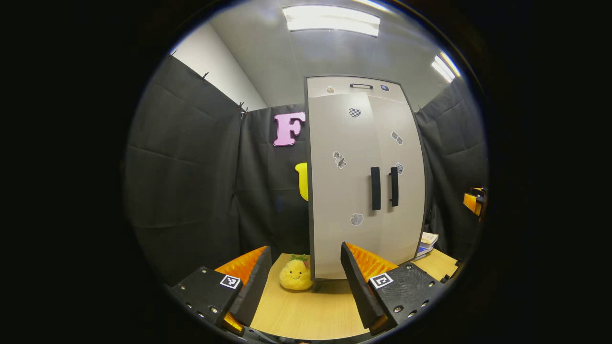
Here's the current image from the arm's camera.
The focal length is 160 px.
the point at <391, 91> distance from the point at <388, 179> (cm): 49.5
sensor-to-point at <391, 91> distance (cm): 54.2
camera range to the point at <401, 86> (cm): 53.9
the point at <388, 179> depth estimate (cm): 50.8
